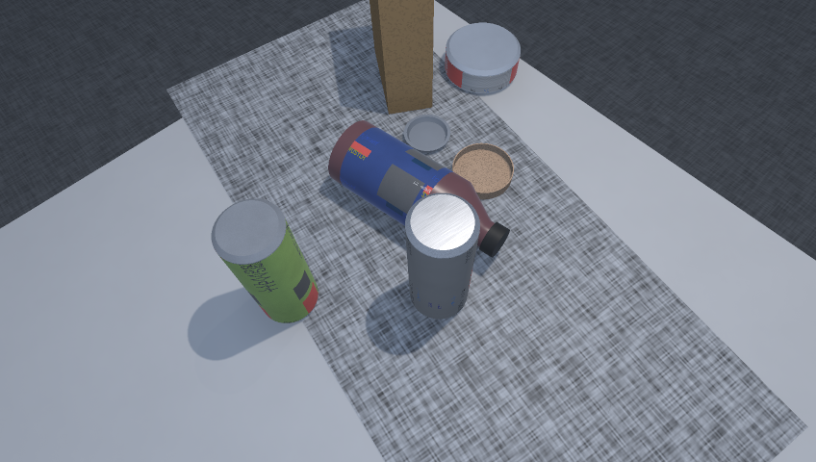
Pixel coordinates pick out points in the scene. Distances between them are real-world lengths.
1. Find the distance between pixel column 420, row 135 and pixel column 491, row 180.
9.6 cm
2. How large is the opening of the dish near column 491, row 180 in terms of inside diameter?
6.1 cm
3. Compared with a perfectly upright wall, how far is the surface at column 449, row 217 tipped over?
90°
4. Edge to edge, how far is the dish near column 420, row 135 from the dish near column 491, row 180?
2.0 cm
